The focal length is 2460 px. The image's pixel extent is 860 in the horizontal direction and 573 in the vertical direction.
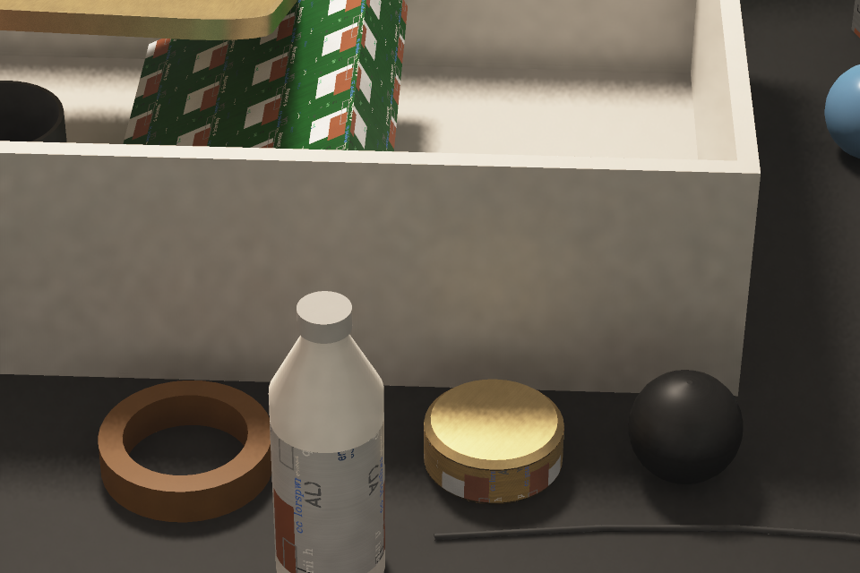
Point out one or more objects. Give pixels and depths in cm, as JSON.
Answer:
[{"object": "bottle", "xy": [327, 447], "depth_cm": 134.2}]

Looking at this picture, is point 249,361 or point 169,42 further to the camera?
point 169,42

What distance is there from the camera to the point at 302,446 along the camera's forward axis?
4.412ft

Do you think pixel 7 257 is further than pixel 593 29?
No

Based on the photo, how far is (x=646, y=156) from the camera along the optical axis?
1.781 meters

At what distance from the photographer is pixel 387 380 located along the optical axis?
1569 mm

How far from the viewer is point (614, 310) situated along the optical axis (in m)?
1.528

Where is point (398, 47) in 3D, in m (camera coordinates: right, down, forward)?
(-0.022, -0.167, 1.723)

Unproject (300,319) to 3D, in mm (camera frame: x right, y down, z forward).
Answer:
(-69, 18, 1319)

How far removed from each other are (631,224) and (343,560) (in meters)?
0.275

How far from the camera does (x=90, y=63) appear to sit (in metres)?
1.881

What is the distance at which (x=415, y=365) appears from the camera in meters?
1.560

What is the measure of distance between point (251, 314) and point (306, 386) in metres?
0.218

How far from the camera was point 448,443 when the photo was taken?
4.825ft

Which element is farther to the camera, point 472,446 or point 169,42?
point 169,42

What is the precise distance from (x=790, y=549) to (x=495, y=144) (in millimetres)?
460

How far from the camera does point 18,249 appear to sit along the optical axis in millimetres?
1519

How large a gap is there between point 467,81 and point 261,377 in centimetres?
38.5
